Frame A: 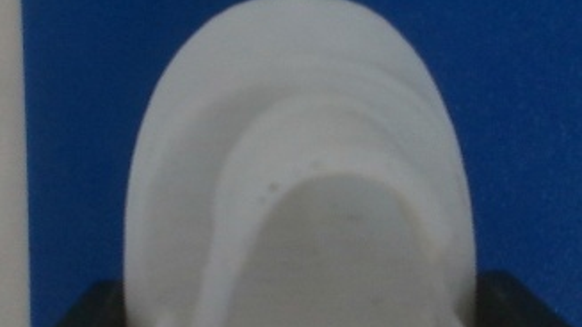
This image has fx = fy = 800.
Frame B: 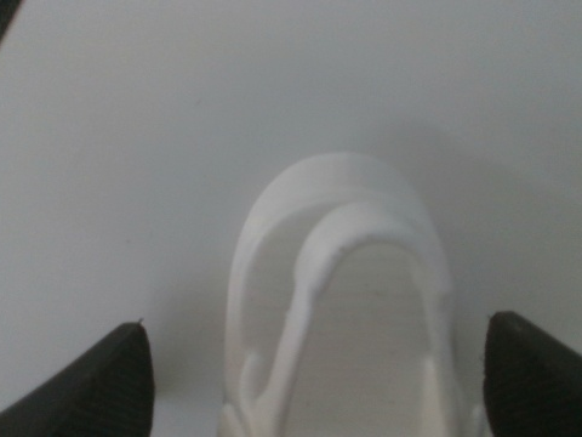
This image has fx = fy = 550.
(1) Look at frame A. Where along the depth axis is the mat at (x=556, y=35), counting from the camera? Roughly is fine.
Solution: In camera coordinates, the mat at (x=556, y=35) has a depth of 0.13 meters.
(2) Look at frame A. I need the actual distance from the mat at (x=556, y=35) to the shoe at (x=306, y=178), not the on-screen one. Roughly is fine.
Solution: A straight line from the mat at (x=556, y=35) to the shoe at (x=306, y=178) would be 0.05 meters long.
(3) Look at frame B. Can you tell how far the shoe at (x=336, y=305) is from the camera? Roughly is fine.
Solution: Relative to the camera, the shoe at (x=336, y=305) sits at a depth of 0.13 meters.
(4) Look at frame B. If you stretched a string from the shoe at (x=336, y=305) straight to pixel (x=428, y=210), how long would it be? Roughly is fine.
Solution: A straight line from the shoe at (x=336, y=305) to pixel (x=428, y=210) would be 0.03 meters long.
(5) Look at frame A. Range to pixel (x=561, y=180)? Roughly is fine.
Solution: The z-distance from the camera to pixel (x=561, y=180) is 0.14 meters.
